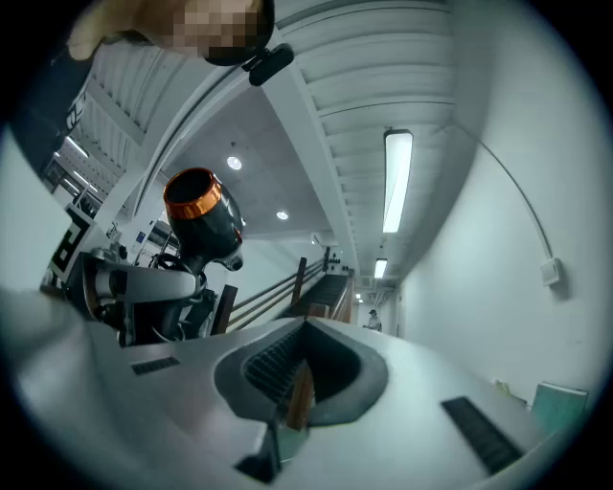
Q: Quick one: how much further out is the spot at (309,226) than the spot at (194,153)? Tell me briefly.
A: My estimate is 2.44m.
